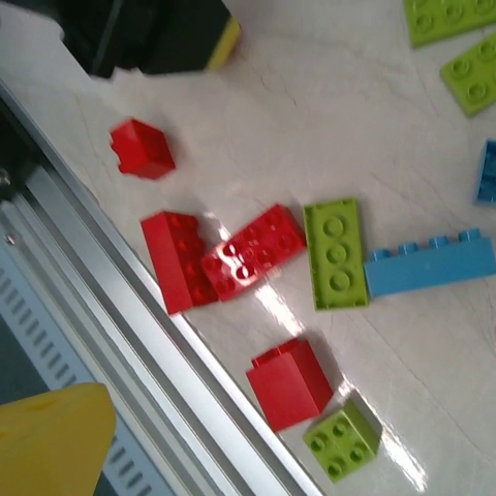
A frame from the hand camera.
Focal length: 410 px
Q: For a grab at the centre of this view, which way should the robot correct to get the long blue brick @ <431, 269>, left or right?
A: right
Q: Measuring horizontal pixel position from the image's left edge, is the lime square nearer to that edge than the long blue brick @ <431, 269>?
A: yes
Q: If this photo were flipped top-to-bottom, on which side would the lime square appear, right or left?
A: right
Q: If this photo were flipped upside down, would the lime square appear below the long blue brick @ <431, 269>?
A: no
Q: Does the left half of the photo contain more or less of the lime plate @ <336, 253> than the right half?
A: less
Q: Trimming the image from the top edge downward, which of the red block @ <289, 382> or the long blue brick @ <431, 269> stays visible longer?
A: the red block
